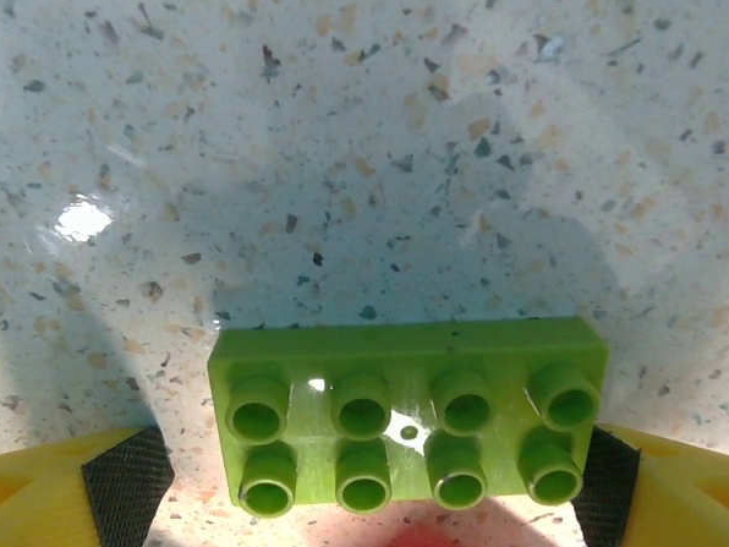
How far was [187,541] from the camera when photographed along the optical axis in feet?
0.331

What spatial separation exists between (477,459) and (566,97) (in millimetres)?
59

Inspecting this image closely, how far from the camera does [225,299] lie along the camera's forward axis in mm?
79

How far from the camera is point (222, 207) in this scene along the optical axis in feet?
0.240

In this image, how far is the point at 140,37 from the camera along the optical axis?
63 millimetres

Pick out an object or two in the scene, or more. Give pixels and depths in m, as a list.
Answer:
- lime green brick [405, 419]: 0.080 m

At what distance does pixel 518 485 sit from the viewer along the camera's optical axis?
0.087 m

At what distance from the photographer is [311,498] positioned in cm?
8.6

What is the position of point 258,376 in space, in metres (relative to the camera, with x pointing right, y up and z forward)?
(-0.017, -0.016, 0.075)

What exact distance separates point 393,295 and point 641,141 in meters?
0.045

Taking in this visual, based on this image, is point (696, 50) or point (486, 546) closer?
point (696, 50)

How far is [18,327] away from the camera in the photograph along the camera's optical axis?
7.9 cm

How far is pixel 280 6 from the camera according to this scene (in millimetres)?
63

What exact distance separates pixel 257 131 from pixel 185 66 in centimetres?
1.3

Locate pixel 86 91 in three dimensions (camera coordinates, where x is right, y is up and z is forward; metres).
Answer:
(-0.039, 0.026, 0.066)

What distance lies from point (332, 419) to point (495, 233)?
0.039 m

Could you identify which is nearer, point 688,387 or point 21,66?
point 21,66

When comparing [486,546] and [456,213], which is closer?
[456,213]
